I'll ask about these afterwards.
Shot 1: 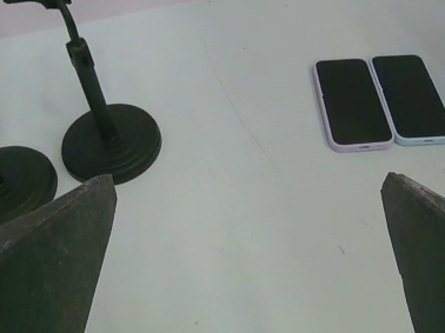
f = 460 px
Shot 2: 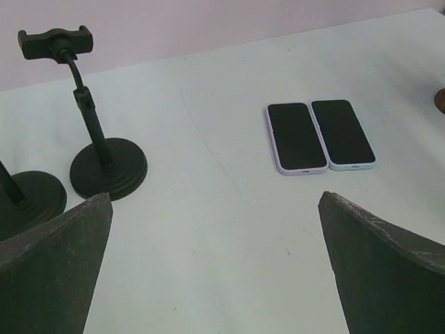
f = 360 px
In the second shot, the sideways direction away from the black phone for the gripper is left.
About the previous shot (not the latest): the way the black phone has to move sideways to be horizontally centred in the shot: left.
